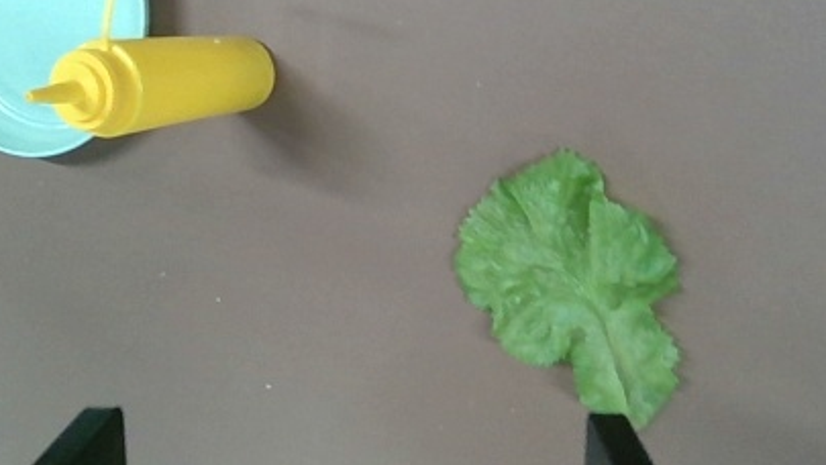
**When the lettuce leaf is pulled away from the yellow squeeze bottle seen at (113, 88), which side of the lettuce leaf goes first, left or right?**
Right.

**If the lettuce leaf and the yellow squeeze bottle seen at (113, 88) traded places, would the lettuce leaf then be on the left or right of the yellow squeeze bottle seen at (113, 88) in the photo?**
Left.

